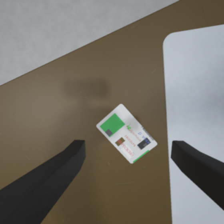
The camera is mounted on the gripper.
Prompt: Question for the scene: gripper goes 200 mm ahead in its facing direction — is the card at (126,134) still beyond it?
Response: No

